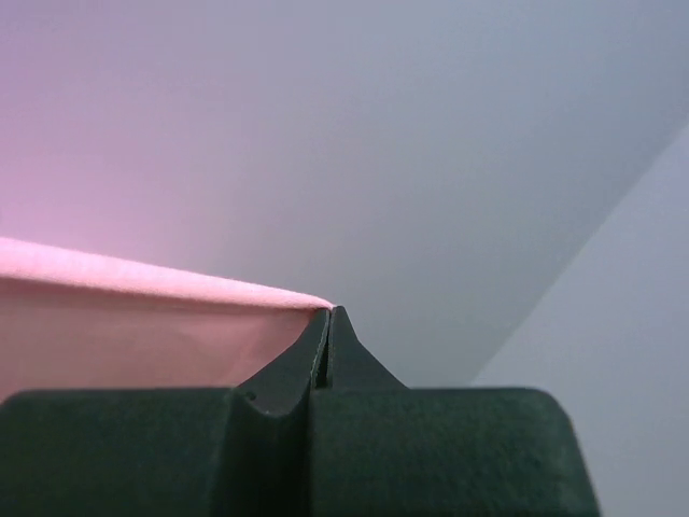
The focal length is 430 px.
The point at 494,330 — depth? Answer in cm.
49.6 cm

What's the depth of the point at 374,93 in this frame? Answer in cm.
31.9 cm

Between the point at 222,195 and the point at 494,330, how far is it? Answer in cm.
33.7 cm

I need the actual distance from the point at 591,70 to the point at 374,93, not the on-screen one. Answer in cm.
16.4 cm

depth of the point at 470,237
Answer in cm.
41.1 cm

Using depth, how far is the point at 487,151 from the point at 470,237? Answer in cm.
8.9 cm

Depth-wise, the point at 363,305 or the point at 222,195: which comes first?
The point at 222,195

how far away is the point at 591,70 from the camera in this shot
Answer in cm.
31.5 cm

